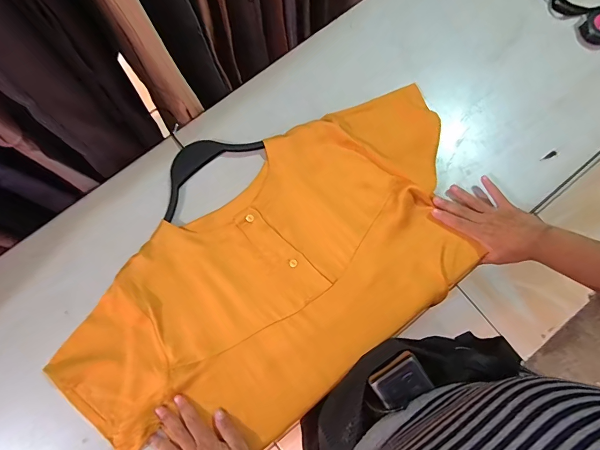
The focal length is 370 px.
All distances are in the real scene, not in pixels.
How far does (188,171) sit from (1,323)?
0.36 meters

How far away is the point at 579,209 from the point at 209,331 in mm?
1481

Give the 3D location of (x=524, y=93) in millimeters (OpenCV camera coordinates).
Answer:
(371, -216, 608)

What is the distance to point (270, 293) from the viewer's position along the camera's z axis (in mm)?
528

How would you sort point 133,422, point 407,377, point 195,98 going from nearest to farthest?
1. point 407,377
2. point 133,422
3. point 195,98

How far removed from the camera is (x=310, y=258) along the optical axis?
21.28 inches

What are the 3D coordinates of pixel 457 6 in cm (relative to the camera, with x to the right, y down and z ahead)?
(27.1, -37.2, 64.2)

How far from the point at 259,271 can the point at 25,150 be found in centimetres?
32.5

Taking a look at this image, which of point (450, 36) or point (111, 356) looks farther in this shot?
point (450, 36)

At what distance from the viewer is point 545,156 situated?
0.59 metres

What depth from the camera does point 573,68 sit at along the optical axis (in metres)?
0.62

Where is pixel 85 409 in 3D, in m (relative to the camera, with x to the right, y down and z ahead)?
(-0.291, 0.251, 0.488)

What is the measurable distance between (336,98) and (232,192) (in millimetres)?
232

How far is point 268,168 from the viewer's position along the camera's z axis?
0.57m

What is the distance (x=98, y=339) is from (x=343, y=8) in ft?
2.45

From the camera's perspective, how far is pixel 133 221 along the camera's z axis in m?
0.63

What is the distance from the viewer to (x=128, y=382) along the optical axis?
1.639 ft

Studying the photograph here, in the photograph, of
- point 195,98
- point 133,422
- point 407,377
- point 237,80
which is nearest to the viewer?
point 407,377

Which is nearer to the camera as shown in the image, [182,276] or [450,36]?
[182,276]

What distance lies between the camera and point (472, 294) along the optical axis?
1.26 meters

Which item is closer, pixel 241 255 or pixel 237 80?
pixel 241 255

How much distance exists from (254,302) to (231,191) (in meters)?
0.17

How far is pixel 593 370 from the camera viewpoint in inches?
47.20
